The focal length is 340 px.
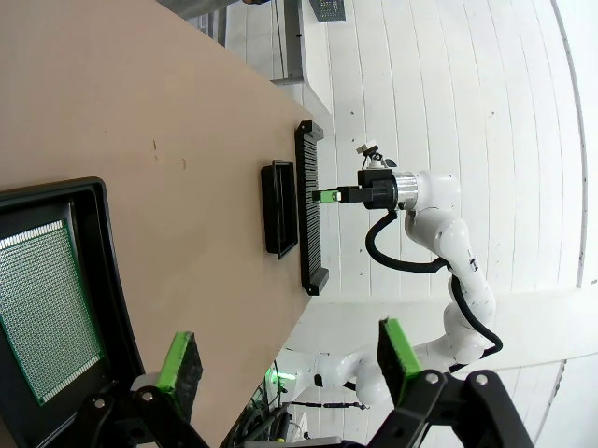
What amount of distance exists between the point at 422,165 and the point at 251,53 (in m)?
1.372

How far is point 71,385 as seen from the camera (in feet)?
0.646

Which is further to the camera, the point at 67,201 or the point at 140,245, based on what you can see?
the point at 140,245

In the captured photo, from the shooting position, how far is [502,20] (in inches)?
64.95

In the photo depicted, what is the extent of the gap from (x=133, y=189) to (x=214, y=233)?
17.0 centimetres

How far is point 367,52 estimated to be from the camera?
1898mm

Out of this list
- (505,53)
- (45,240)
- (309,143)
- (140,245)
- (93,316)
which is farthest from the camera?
(505,53)

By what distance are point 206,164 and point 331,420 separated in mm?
2585

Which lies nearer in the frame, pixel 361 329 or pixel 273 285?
pixel 273 285

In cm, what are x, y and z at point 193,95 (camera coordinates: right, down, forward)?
(-13.1, -16.6, 38.5)

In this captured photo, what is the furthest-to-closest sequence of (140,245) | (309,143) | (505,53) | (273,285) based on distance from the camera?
(505,53), (309,143), (273,285), (140,245)

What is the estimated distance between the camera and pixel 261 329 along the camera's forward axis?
60.8 centimetres

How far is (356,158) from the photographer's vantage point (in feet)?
6.645

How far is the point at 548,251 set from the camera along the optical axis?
183.6 cm

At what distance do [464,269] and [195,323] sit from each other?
0.509m

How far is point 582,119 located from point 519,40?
0.693 meters

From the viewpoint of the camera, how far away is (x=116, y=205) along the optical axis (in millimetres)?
265

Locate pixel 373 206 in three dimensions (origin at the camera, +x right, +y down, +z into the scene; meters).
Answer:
(0.159, -0.047, 0.711)

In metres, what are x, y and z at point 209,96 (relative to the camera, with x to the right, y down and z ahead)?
(-0.121, -0.180, 0.425)

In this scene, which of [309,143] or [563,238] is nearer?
[309,143]

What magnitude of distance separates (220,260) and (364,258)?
172.8 centimetres

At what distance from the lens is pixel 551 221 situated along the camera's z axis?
180.3 cm

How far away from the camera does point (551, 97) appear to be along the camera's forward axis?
1674 mm
